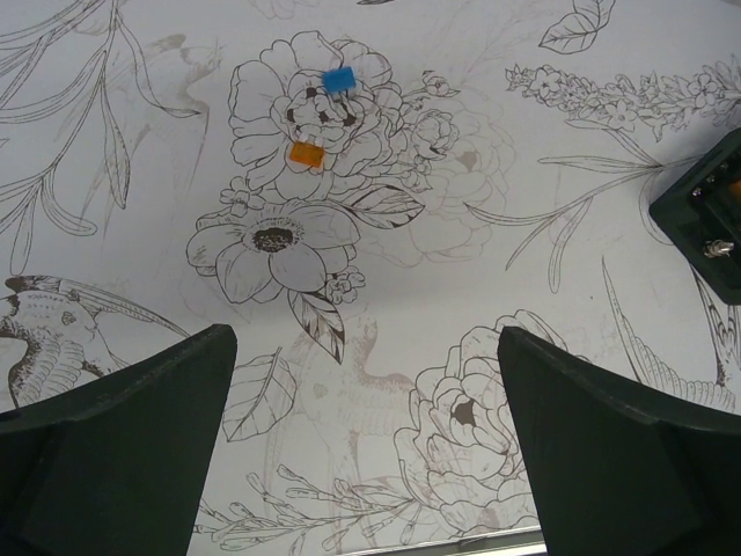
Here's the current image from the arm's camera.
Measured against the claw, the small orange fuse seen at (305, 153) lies left.
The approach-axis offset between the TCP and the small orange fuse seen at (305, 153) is 5.9 inches.
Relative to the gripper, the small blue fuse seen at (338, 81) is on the left.
